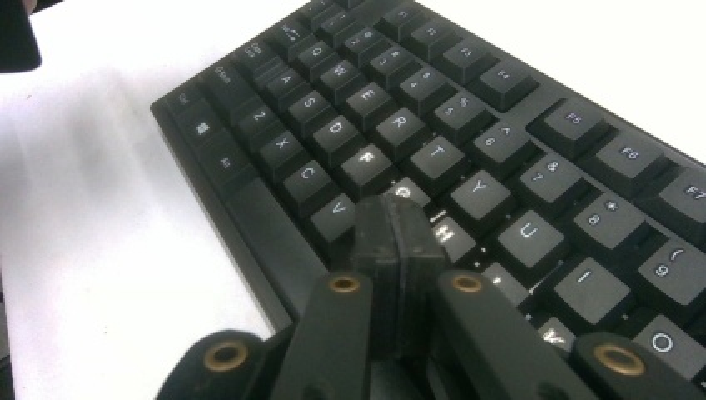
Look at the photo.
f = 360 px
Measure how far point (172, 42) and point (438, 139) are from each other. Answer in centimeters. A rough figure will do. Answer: That's roughly 19 centimeters.
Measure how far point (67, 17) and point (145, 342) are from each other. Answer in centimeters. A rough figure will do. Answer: That's roughly 26 centimeters.
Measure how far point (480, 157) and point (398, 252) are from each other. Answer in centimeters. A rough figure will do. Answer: That's roughly 6 centimeters.
